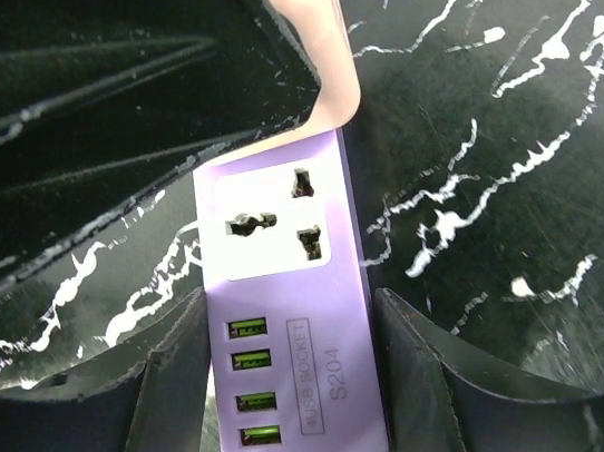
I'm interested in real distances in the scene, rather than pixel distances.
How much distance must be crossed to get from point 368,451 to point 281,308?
4.6 cm

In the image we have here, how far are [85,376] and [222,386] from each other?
58 mm

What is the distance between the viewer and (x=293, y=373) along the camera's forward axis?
0.124m

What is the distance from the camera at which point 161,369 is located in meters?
0.086

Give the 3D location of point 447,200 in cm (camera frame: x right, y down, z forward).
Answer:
(5.0, -0.9, 15.2)

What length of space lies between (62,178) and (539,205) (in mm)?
138

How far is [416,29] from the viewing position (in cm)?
16.7

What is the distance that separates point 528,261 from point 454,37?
0.280 ft

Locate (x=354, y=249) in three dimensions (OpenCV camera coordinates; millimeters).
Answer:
(15, 7, 128)

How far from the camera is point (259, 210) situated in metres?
0.135

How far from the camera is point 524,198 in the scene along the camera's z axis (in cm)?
14.5

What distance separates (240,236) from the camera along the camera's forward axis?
135mm

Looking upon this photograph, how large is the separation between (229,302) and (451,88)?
109 millimetres

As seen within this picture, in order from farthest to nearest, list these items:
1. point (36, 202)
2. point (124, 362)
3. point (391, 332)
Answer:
point (391, 332), point (124, 362), point (36, 202)

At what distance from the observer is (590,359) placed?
0.131 metres

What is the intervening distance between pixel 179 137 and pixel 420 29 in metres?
0.126

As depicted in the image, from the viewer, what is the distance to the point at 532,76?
0.151 meters

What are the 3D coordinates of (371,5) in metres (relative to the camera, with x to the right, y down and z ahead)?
(0.027, -0.087, 0.175)

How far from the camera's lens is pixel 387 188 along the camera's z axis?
0.159 metres

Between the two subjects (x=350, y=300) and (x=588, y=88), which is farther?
(x=588, y=88)

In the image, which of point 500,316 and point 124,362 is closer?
point 124,362

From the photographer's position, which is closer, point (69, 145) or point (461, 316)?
point (69, 145)

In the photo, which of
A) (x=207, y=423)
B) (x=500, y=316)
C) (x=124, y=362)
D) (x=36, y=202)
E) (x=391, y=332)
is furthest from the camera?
(x=207, y=423)
